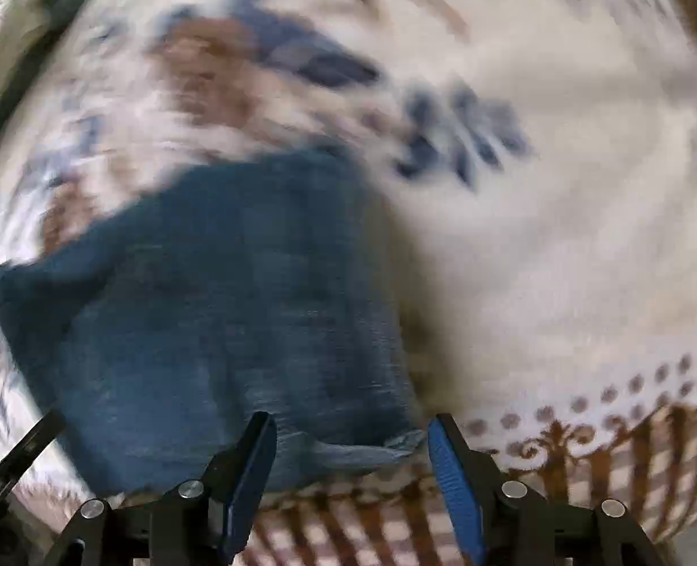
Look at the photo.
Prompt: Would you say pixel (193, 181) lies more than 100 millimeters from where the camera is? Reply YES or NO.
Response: YES

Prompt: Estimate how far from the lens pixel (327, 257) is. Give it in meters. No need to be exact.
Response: 0.16 meters

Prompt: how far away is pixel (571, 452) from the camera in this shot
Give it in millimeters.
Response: 142 millimeters

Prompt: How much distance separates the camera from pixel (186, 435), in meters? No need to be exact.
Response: 0.18 meters

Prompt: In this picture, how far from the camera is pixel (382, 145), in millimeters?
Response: 160 millimeters

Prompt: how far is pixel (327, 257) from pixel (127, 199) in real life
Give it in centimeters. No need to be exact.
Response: 16 centimeters

